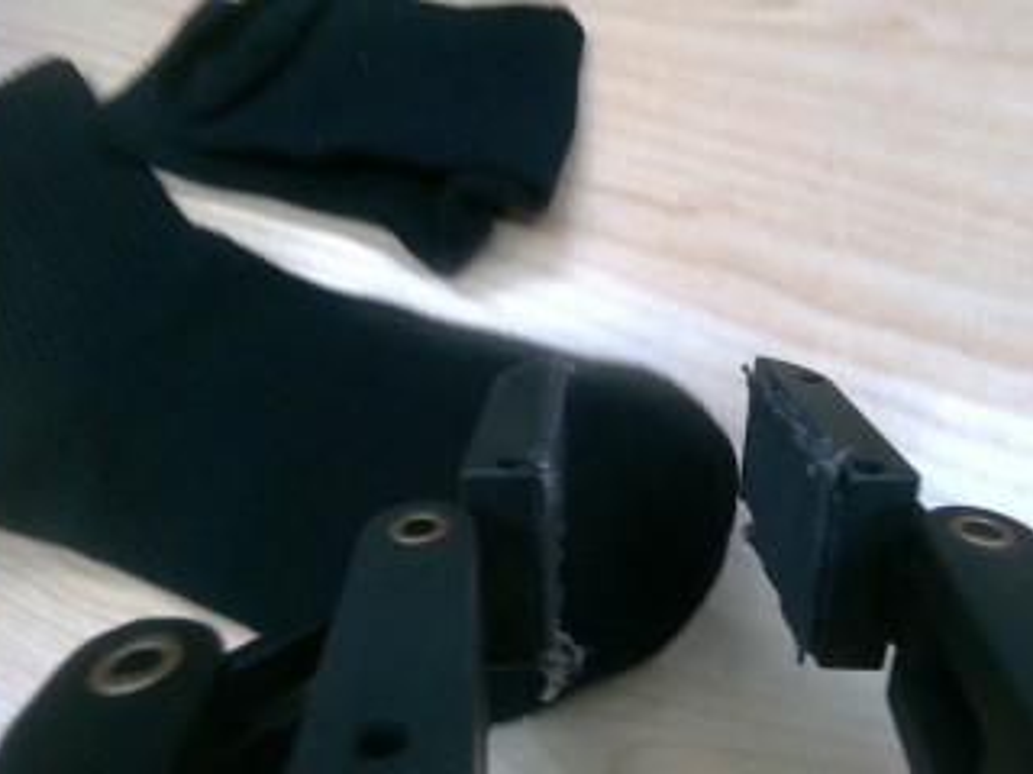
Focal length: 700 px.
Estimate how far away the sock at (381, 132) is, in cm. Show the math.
Physical size ~ 13.7 cm
Endpoints: (105, 119), (566, 142)
Size in the image = sqrt((566 - 105)**2 + (142 - 119)**2) = 462 px
Distance from the camera = focal length * physical size / size in the image = 700 * 13.7 / 462 = 20.8 cm
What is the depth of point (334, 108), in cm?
19.5
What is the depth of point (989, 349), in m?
0.17
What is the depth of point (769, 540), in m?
0.09
